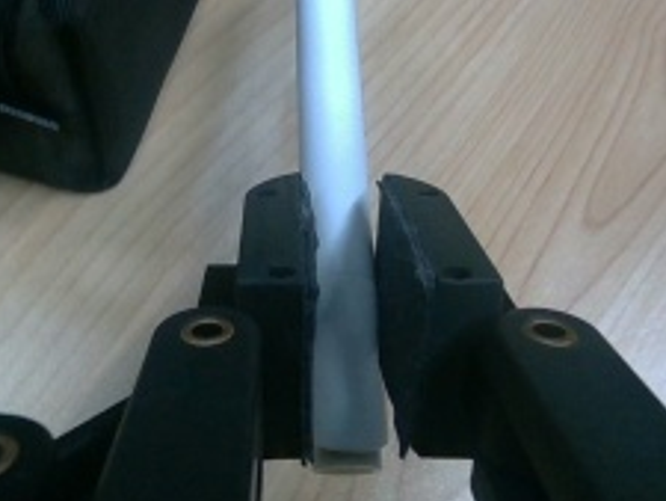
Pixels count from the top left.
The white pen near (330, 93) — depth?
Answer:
11.6 centimetres
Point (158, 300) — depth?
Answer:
15.3 centimetres
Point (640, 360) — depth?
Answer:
15.9 centimetres
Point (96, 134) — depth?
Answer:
14.2 centimetres
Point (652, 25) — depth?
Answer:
21.2 centimetres
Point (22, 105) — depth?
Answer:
12.7 centimetres
